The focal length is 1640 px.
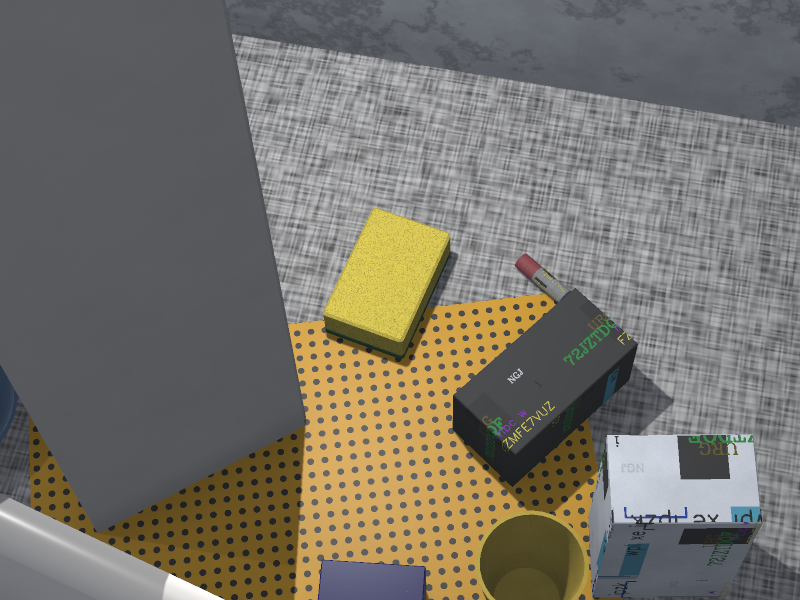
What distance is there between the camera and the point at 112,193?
894mm

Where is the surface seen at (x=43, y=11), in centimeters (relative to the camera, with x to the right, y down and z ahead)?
(-16.3, -13.2, 74.8)

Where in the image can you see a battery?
[542, 277]

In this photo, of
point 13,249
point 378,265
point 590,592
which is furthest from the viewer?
point 378,265

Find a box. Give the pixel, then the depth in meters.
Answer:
[673,514], 1.076 meters

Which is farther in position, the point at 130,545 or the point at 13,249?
the point at 130,545

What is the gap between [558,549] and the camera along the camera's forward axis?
3.891ft

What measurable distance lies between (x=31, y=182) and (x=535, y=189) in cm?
61.9

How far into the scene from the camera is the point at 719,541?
3.628 ft

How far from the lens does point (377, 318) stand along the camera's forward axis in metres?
1.295

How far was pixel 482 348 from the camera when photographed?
4.325 feet

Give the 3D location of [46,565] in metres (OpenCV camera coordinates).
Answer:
(-0.145, 0.109, 0.669)

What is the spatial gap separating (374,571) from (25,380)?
305mm

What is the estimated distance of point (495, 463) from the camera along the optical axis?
125.6 centimetres

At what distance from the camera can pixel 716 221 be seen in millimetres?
1368

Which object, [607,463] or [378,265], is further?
[378,265]

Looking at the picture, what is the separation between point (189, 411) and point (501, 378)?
0.236m

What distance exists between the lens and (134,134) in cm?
86.1

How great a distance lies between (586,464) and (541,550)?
0.321 feet
